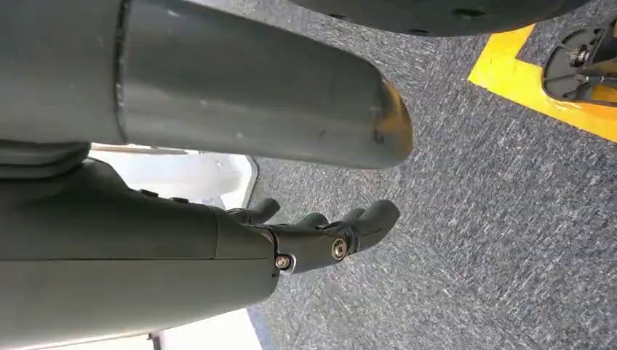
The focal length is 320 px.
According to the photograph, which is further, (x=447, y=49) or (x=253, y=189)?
(x=253, y=189)

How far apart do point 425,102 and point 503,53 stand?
13.1 centimetres

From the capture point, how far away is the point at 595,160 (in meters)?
0.35

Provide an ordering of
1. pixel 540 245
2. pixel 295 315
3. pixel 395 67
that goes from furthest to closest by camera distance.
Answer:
1. pixel 295 315
2. pixel 395 67
3. pixel 540 245

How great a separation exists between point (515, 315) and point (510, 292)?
2.9cm

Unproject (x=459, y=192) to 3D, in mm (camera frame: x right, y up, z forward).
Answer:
(232, -23, 483)

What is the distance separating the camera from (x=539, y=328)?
15.56 inches

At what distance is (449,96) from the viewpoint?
0.50 metres

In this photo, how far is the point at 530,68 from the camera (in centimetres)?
40.9

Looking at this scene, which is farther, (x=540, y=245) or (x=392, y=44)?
(x=392, y=44)

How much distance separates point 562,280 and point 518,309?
69 mm

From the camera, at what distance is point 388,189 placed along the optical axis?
59.4cm

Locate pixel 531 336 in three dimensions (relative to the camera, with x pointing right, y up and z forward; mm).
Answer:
(287, -205, 402)

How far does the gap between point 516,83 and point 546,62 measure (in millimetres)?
40

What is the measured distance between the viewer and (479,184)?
0.46 metres

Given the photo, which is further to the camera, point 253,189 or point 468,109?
point 253,189

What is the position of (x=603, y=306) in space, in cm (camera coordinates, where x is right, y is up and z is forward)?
(32.8, -14.4, 34.8)

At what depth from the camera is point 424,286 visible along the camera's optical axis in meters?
0.53

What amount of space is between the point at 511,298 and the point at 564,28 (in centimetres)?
35.0

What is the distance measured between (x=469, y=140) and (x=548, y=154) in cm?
10.4

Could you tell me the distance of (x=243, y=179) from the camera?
105.0cm

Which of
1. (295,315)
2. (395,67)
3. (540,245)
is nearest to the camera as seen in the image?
(540,245)

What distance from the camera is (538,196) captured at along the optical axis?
0.40 metres
